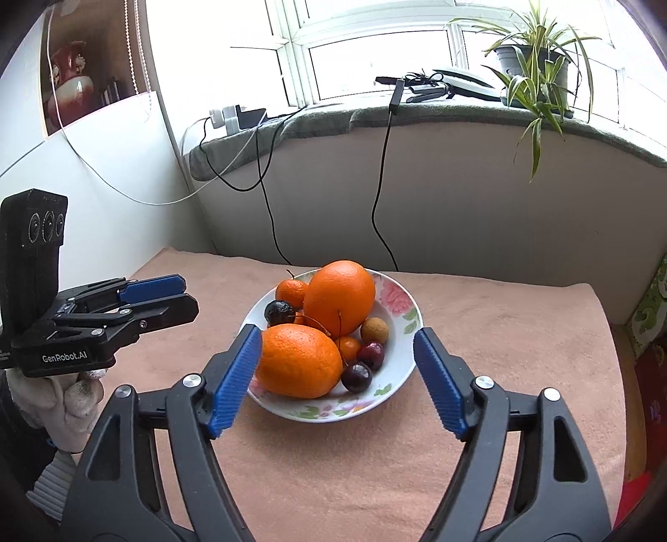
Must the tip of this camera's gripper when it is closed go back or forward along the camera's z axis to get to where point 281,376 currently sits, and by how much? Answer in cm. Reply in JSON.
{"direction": "forward", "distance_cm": 3.5}

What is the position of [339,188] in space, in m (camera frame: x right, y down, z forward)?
(0.006, -0.129, 0.428)

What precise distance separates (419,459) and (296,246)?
46.5 cm

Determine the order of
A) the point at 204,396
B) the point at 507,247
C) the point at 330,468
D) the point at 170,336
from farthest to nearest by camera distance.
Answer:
1. the point at 507,247
2. the point at 170,336
3. the point at 330,468
4. the point at 204,396

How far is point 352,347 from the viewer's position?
0.217m

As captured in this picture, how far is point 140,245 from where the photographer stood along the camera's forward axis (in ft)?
1.557

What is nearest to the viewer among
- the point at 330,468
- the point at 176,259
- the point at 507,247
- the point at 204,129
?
the point at 330,468

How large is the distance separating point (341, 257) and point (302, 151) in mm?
220

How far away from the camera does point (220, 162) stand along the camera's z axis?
487mm

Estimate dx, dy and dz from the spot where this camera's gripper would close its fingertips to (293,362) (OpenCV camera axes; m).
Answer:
(-0.030, 0.031, 0.036)

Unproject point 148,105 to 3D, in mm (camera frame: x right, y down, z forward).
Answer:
(-456, -383, 406)

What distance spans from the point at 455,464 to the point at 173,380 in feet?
1.002

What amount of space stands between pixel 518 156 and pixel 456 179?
0.364ft

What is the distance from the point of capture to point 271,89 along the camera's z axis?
90.7 cm

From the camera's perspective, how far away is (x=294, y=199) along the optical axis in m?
0.474

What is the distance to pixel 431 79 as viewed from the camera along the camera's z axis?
0.364 metres

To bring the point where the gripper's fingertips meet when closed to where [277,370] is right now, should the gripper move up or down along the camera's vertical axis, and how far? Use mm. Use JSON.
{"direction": "down", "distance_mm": 38}

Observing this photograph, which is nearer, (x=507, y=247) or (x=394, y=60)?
(x=507, y=247)

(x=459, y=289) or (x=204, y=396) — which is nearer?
(x=204, y=396)

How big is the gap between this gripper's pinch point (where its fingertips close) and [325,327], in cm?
10.0

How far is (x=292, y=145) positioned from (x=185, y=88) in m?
0.428

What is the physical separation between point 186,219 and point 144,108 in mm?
327

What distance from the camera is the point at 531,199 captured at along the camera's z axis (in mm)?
312

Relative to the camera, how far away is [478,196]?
13.74 inches

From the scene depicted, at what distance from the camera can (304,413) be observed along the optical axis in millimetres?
170

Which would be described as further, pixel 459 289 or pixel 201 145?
pixel 201 145

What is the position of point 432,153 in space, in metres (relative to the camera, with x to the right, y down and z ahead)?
(0.144, -0.164, 0.339)
